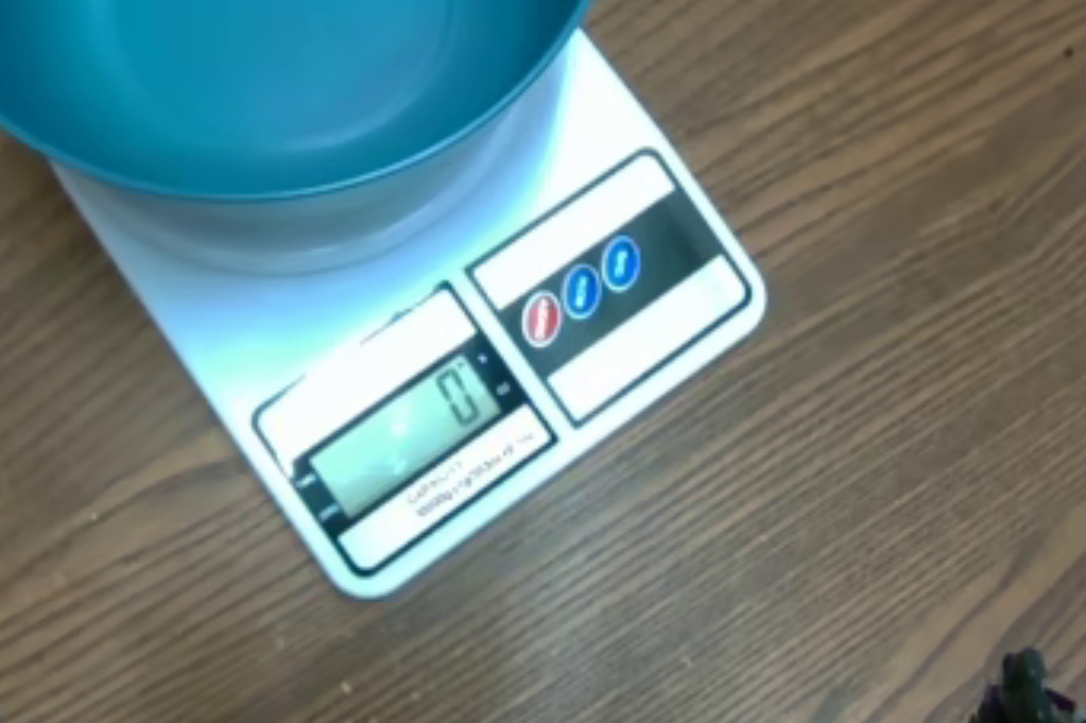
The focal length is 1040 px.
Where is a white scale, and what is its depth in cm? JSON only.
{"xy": [418, 361], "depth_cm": 29.3}
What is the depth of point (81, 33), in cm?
27.9
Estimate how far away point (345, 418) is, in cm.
28.9
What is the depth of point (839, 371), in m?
0.321
